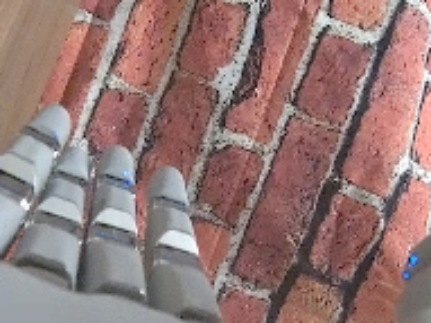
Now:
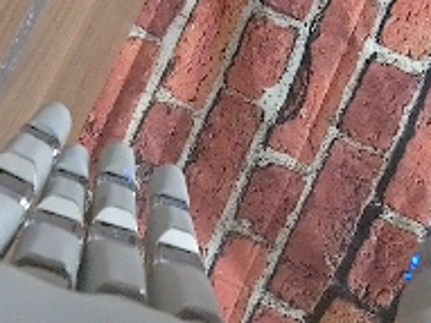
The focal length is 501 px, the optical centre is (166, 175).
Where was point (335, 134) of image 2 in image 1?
[291, 111]
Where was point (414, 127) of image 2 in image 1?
[368, 99]
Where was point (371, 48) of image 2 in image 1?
[323, 21]
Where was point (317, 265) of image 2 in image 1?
[279, 244]
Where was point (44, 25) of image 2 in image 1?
out of view
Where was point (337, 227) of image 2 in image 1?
[297, 204]
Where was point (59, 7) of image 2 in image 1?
out of view
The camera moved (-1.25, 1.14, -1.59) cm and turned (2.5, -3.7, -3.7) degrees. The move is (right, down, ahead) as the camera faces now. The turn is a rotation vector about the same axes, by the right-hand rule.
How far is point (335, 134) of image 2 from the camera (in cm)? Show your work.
In image 1: (291, 111)
Lens distortion: small, but non-square pixels can throw off triangulation
Depth by eye ≈ 55.2 cm
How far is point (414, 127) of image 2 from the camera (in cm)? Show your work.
In image 1: (368, 99)
Lens distortion: small, but non-square pixels can throw off triangulation
Depth by eye ≈ 53.6 cm
